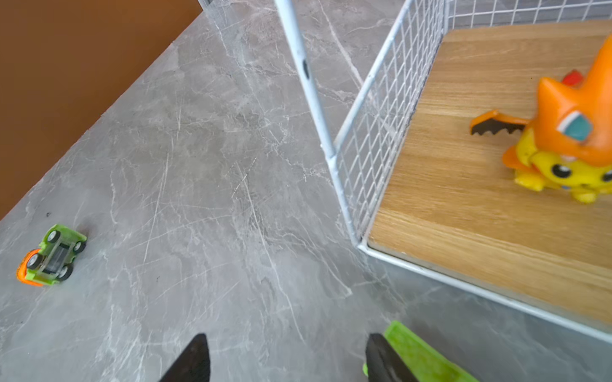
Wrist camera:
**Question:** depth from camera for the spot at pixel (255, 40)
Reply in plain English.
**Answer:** Estimated at 36.9 centimeters.

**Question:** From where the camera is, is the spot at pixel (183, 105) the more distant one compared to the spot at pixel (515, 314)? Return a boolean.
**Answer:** true

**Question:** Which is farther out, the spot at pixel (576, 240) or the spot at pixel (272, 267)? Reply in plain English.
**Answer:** It's the spot at pixel (272, 267).

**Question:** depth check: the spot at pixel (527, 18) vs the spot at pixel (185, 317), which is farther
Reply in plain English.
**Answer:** The spot at pixel (527, 18) lies farther out.

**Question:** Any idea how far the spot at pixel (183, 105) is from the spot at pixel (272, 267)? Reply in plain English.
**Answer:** 24.7 centimeters or so.

